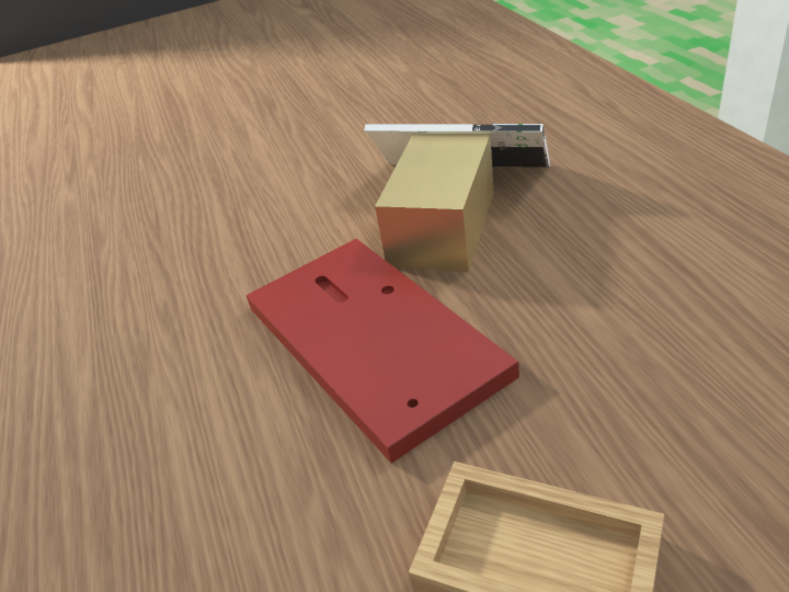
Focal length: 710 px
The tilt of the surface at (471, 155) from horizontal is 0°.
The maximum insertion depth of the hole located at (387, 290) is 0.004 m.
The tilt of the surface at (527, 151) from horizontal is 52°.
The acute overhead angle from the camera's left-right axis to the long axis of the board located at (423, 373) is 55°.
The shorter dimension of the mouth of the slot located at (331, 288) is 0.009 m.
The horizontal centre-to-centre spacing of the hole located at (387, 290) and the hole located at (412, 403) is 0.109 m.
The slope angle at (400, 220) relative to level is 90°.
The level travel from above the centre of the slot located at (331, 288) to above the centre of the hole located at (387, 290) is 0.042 m.
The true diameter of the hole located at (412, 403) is 0.007 m.
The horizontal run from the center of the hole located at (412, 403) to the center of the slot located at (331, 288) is 0.130 m.
